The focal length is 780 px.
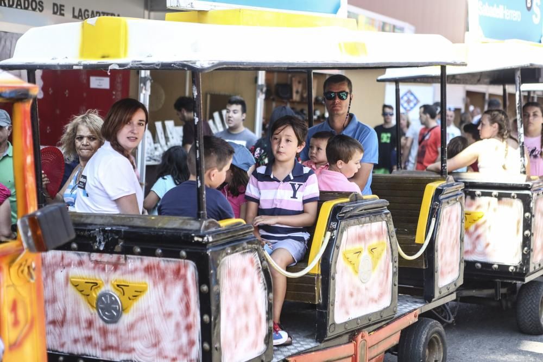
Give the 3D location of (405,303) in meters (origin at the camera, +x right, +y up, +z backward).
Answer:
(0.89, -0.81, -5.18)

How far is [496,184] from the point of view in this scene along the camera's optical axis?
6.14 m

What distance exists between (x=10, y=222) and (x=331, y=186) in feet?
6.24

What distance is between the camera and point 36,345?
9.34 feet

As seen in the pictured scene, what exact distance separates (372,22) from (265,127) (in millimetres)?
3729

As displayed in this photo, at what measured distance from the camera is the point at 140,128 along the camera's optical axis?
4.05m

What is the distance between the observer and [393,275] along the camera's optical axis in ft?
15.2

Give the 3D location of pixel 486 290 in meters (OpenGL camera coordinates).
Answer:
(1.76, -0.90, -6.41)

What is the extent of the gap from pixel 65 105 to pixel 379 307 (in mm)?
4657

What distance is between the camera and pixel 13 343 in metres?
2.74

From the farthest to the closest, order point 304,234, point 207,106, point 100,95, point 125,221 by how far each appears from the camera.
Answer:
point 207,106 → point 100,95 → point 304,234 → point 125,221

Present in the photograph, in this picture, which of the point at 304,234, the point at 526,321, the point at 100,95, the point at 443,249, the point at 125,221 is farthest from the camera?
the point at 100,95

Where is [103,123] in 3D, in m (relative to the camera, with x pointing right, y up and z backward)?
(-0.87, 0.30, -4.04)

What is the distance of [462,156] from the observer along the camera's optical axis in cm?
675

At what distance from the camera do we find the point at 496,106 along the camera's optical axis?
9812mm

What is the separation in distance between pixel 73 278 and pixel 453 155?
4616 millimetres

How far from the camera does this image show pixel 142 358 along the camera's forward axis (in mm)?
3402

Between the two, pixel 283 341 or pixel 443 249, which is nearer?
pixel 283 341

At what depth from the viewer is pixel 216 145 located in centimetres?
378

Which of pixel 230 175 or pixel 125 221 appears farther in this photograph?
pixel 230 175

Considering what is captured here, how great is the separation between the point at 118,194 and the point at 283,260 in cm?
98

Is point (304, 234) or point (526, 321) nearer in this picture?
point (304, 234)

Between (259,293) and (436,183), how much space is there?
228cm
